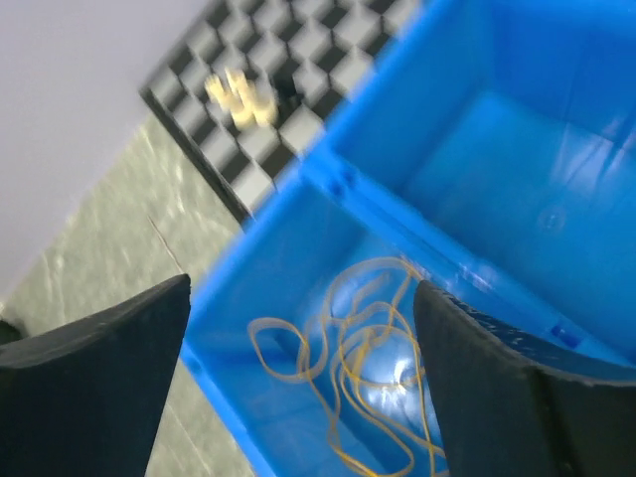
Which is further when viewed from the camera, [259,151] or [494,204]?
[259,151]

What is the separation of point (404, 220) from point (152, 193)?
1.197ft

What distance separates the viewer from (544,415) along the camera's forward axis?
63mm

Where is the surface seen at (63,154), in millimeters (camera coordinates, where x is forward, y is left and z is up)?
(488, 322, 110)

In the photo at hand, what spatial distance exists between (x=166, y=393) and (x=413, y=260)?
129 millimetres

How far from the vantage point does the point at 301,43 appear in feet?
1.30

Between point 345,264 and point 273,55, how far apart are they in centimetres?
24.0

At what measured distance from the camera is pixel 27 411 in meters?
0.07

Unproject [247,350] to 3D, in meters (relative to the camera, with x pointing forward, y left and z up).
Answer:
(0.291, 0.052, -0.082)

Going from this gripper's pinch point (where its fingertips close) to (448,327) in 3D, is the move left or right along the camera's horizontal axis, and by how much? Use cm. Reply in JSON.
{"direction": "right", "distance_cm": 4.3}

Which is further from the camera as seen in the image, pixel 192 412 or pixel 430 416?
pixel 192 412

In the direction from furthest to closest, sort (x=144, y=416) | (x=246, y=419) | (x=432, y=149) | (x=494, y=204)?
(x=432, y=149) → (x=494, y=204) → (x=246, y=419) → (x=144, y=416)

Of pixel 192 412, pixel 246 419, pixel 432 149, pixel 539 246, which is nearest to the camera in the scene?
pixel 246 419

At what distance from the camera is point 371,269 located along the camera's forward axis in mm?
321

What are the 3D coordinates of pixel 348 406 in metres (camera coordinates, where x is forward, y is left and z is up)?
(0.299, -0.024, -0.128)

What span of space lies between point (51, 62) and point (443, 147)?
16.66 inches

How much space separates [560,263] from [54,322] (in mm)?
562

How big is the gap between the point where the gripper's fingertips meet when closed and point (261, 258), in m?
0.12

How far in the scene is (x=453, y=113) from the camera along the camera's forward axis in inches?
12.31

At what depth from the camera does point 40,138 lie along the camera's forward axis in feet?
1.51

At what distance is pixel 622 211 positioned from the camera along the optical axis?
256 millimetres

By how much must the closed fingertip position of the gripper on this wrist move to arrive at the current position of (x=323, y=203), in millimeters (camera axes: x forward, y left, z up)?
(118, -11, 44)

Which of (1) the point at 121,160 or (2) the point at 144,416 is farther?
(1) the point at 121,160

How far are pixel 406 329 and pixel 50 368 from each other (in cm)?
25.6

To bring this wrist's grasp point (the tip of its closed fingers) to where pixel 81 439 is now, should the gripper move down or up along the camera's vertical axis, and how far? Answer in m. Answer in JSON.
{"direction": "down", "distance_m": 0.024}

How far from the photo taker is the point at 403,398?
0.930 feet

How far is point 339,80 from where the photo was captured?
363 millimetres
